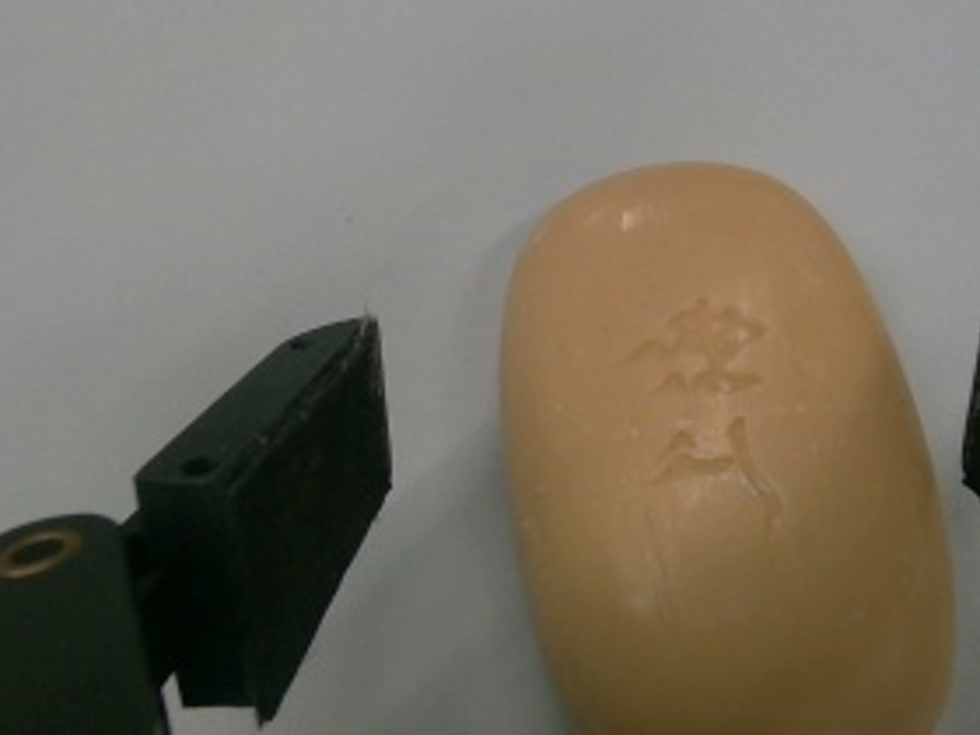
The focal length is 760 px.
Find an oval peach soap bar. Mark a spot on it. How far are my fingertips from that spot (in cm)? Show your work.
Where the fingertips would meet: pixel (663, 366), depth: about 11.4 cm
Oval peach soap bar: pixel (726, 498), depth: about 9.5 cm
Forward = object depth - fingertip depth = 9.5 - 11.4 = -1.9 cm
Right of the fingertips: about 0.6 cm
Down from the fingertips: about 1.5 cm
Total distance = sqrt(forward^2 + right^2 + down^2) = sqrt((-1.9)^2 + 0.6^2 + 1.5^2) = 2.5 cm
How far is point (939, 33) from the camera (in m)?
0.16
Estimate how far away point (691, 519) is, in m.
0.09
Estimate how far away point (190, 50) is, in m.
0.17
